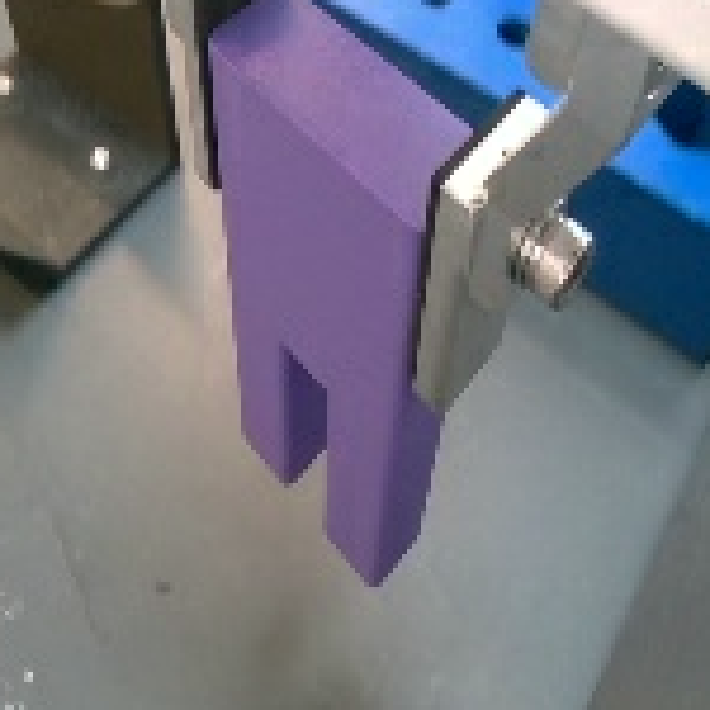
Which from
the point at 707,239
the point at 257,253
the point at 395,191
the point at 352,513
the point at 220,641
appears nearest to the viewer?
the point at 395,191

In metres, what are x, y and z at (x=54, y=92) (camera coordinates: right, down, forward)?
(-0.157, -0.103, 0.378)

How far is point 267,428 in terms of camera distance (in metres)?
0.197

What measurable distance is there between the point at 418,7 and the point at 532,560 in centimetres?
19.6

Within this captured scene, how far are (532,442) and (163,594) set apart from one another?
5.78 inches

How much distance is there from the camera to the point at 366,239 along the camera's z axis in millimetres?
124

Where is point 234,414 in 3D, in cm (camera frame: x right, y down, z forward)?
(-4.9, 1.8, 29.4)

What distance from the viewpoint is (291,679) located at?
0.243 meters

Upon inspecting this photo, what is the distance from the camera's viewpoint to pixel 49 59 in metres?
0.379

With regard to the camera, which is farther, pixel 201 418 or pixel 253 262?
pixel 201 418

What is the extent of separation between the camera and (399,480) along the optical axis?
0.166 metres

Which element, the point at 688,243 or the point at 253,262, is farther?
the point at 688,243

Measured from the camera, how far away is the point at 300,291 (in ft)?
0.486

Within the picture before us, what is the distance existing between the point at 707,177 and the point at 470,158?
228 millimetres

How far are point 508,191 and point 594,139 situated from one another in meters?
0.012

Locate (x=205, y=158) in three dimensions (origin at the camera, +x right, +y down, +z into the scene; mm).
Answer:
(-31, -30, 150)

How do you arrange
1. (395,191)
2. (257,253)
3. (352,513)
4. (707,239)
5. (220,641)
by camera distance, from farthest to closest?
(707,239), (220,641), (352,513), (257,253), (395,191)

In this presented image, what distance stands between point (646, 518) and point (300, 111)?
0.208 m

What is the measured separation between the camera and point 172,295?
1.058 ft

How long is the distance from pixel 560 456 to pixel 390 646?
0.297ft

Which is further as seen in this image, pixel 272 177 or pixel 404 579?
pixel 404 579

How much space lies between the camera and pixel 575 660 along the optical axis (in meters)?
0.251

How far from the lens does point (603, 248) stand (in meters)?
0.319
